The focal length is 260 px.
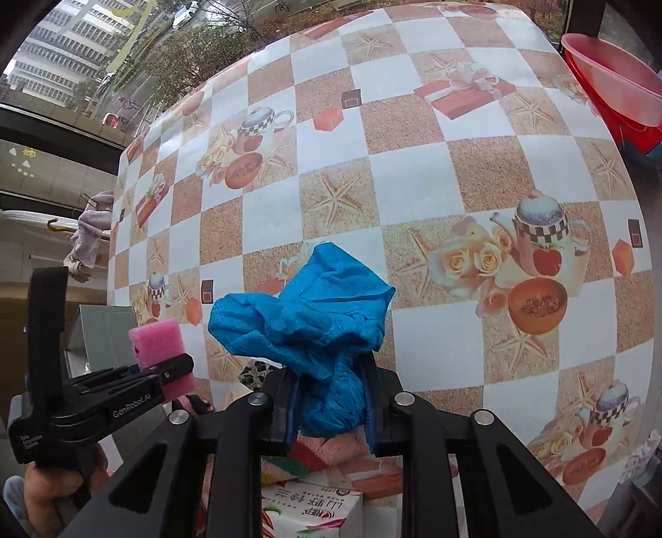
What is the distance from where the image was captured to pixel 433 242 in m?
0.18

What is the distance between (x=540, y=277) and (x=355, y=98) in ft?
0.74

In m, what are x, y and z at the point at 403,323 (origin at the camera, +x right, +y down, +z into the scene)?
(0.053, 0.039, 0.181)

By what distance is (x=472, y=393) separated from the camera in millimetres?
154

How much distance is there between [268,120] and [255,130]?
0.75 inches

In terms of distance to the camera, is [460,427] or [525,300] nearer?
[460,427]

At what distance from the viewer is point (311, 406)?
92mm

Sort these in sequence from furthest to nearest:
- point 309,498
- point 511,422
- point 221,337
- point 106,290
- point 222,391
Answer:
point 106,290
point 222,391
point 309,498
point 511,422
point 221,337

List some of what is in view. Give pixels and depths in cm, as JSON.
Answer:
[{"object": "blue cloth", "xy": [307, 318], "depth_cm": 9.0}]

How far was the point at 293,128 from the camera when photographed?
23.8 centimetres

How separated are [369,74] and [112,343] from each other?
1.502 feet

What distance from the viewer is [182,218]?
0.943 feet

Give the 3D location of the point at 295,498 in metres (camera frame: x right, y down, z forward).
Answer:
(-0.031, 0.198, 0.160)

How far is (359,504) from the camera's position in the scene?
0.520ft

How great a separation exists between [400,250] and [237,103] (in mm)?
278

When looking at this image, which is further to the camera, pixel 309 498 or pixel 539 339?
pixel 309 498

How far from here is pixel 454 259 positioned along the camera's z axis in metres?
0.17

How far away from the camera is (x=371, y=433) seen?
2.65 inches
